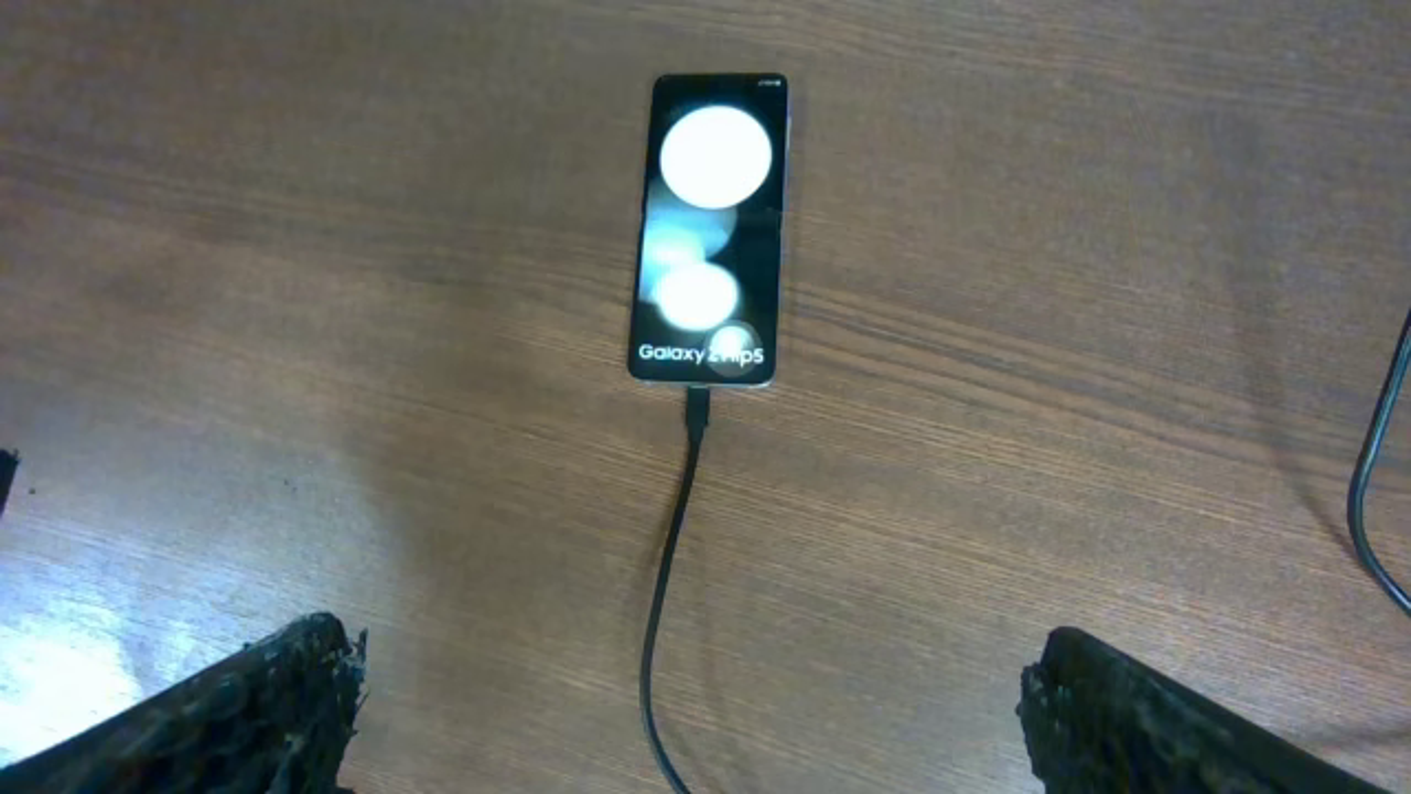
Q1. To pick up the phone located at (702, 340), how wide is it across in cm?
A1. That'd be about 7.0 centimeters.

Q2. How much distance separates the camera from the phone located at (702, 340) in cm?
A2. Depth: 34.3 centimeters.

